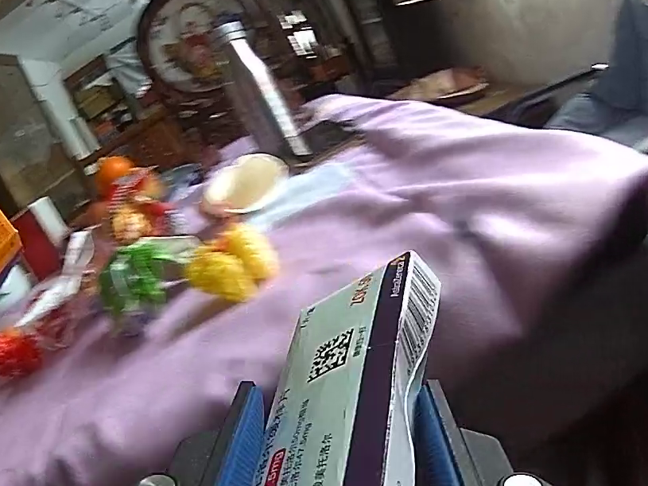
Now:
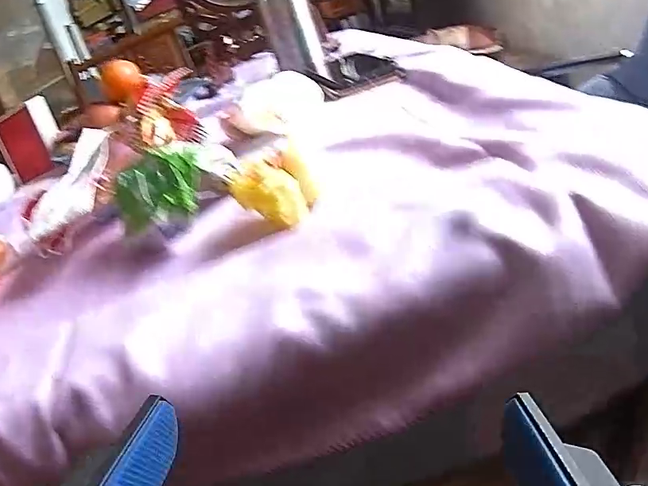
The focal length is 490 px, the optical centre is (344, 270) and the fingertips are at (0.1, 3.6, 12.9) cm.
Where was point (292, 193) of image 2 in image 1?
[235, 273]
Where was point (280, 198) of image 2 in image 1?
[224, 280]
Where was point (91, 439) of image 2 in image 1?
out of view
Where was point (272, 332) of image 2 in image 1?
[206, 399]
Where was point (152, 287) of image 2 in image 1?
[129, 369]
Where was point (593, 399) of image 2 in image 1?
[548, 429]
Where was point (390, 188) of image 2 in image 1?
[324, 254]
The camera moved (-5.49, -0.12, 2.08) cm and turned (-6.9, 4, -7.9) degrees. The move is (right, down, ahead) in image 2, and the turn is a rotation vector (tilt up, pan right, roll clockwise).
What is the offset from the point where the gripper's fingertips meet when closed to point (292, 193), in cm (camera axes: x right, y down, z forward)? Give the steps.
Match in image 1: (235, 273)
Lens distortion: small
With the camera's turn undone = (235, 273) rotated by (6.9, -4, 7.9) degrees = (202, 196)
Shift in x = 202 - 292 = -90 px
Pixels from centre = 202 - 344 = -142 px
Depth = (focal length * move right - pixels from centre * move ahead) / shift = (490 * (-5.49) - (-142) * 2.08) / (-90) = (-2690.1 - (-295.36)) / (-90) = -2394.74 / (-90) = 26.6 cm
Right of the camera = (x - centre x) * depth / focal length = (292 - 344) * 26.6 / 490 = -2.8 cm
Down from the camera = (y - centre y) * depth / focal length = (193 - 270) * 26.6 / 490 = -4.2 cm
From the fingertips = (right, down, depth) - fingertips = (-2.8, -4.2, 26.6) - (0.1, 3.6, 12.9) = (-2.9, -7.8, 13.7) cm
If I closed now, would that point be between the fingertips? no
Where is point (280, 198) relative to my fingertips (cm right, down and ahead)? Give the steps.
Match in image 1: (224, 280)
Lens distortion: small
With the camera's turn undone = (224, 280) rotated by (6.9, -4, 7.9) degrees = (190, 201)
Shift in x = 190 - 280 = -90 px
Pixels from centre = 190 - 344 = -154 px
Depth = (focal length * move right - pixels from centre * move ahead) / shift = (490 * (-5.49) - (-154) * 2.08) / (-90) = (-2690.1 - (-320.32)) / (-90) = -2369.78 / (-90) = 26.3 cm
Right of the camera = (x - centre x) * depth / focal length = (280 - 344) * 26.3 / 490 = -3.4 cm
Down from the camera = (y - centre y) * depth / focal length = (198 - 270) * 26.3 / 490 = -3.9 cm
From the fingertips = (right, down, depth) - fingertips = (-3.4, -3.9, 26.3) - (0.1, 3.6, 12.9) = (-3.5, -7.5, 13.4) cm
If I closed now, would that point be between the fingertips? no
